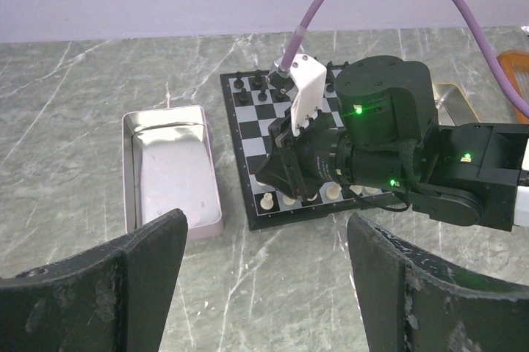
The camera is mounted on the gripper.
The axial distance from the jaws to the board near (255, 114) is 32.8 cm.
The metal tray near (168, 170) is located 35.9 cm from the end effector's fingertips.
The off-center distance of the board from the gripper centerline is 3.6 cm left.
